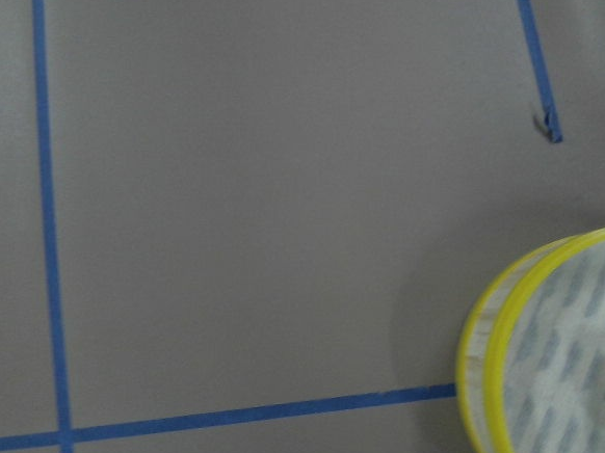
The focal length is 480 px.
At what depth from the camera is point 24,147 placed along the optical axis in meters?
0.390

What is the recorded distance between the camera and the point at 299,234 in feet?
1.226

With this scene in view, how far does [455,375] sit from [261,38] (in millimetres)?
305

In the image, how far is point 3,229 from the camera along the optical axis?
0.379 meters

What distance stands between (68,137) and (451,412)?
365 mm

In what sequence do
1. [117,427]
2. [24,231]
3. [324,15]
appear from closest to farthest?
[117,427], [24,231], [324,15]

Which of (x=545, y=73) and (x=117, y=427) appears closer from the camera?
(x=117, y=427)

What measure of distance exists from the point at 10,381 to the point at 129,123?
219 millimetres

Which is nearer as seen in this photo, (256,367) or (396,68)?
(256,367)

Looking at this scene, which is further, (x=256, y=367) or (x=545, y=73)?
(x=545, y=73)

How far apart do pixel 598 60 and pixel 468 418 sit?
0.300 metres

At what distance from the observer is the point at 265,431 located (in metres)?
0.350

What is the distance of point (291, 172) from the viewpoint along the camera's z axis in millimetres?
382

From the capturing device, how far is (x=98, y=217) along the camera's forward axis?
37.9cm

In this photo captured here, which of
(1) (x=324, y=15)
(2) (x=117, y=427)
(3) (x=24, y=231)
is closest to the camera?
(2) (x=117, y=427)

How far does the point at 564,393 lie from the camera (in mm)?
324

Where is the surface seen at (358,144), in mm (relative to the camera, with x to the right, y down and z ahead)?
(44, -65, 385)

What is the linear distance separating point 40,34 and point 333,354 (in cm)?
35.7

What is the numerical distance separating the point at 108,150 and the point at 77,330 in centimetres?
14.4

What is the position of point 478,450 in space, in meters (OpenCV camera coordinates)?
(0.122, 0.155, 0.332)

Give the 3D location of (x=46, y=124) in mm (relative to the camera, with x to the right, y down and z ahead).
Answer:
(-208, -83, 393)

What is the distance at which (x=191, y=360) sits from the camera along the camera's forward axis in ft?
1.181

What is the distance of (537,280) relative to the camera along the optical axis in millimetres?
300
